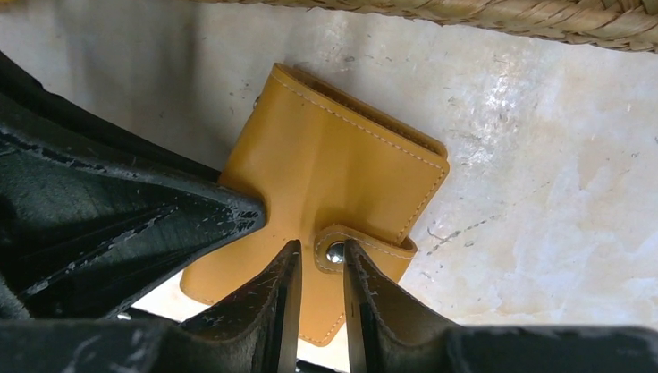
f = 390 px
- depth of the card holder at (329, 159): 14.3 centimeters
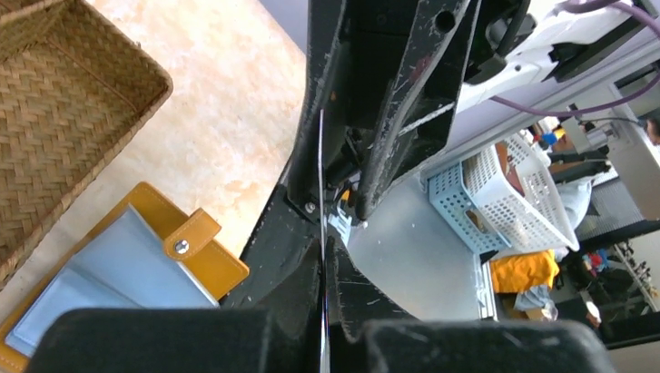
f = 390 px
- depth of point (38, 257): 26.2 centimeters
